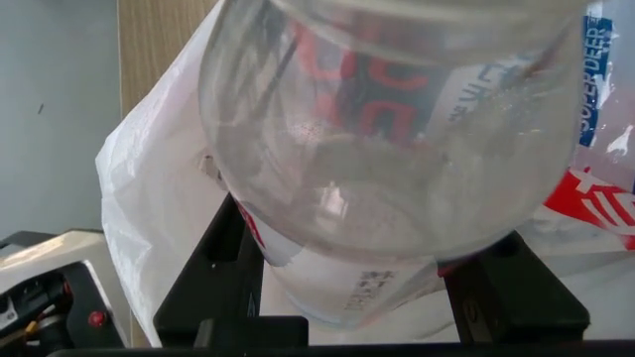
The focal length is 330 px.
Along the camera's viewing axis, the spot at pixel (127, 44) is 8.4 in out.
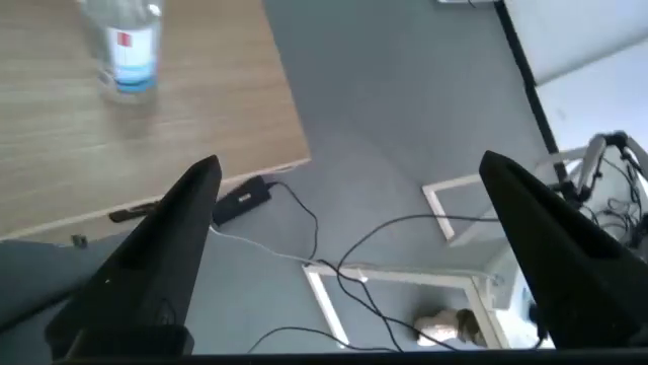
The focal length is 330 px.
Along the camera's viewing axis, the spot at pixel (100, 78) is 11.9 in out.
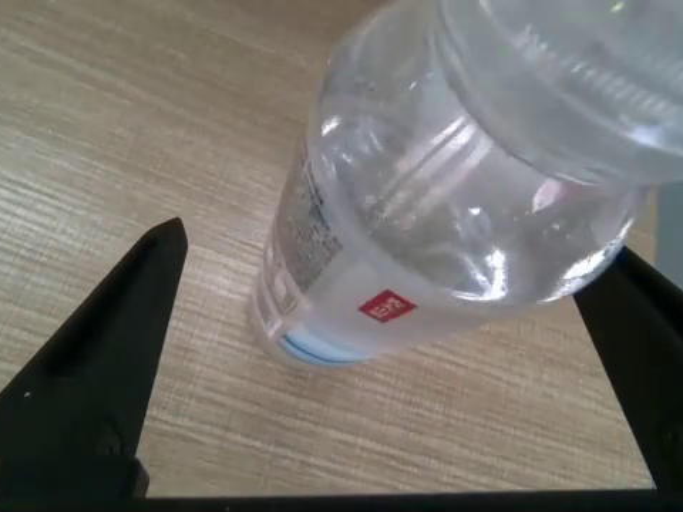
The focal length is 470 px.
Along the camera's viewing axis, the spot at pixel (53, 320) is 8.2 in out.
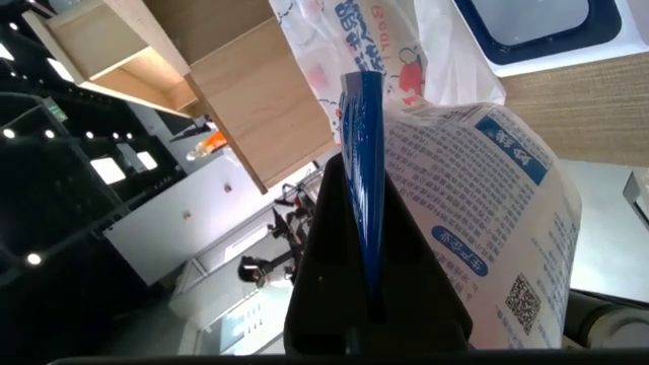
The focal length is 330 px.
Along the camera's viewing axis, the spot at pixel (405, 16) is 14.9 in out.
